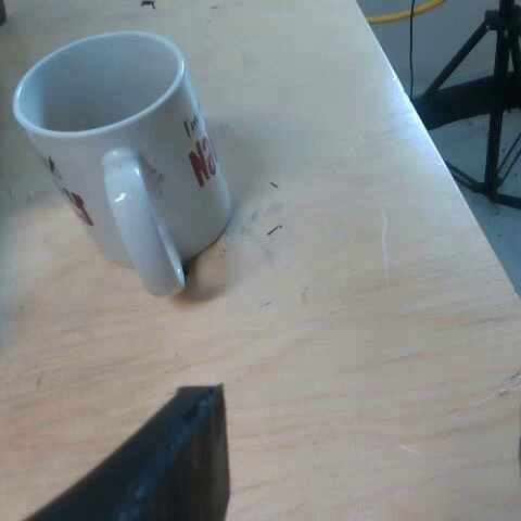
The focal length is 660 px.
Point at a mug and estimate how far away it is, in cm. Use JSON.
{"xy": [201, 189], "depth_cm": 34.4}
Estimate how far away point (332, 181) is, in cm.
39.4
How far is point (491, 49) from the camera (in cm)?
141.8
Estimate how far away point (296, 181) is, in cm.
39.7
